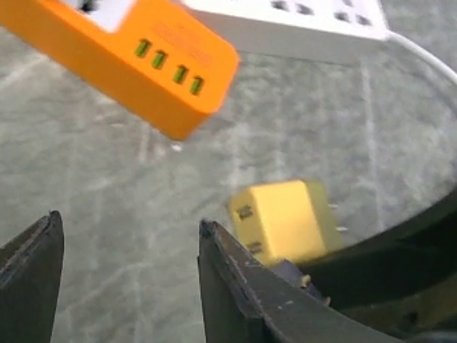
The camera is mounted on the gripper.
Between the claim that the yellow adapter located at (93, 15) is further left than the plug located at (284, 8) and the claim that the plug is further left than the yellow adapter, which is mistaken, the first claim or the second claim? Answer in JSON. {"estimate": "the second claim"}
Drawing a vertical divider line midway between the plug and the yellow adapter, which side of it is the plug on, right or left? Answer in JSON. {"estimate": "right"}
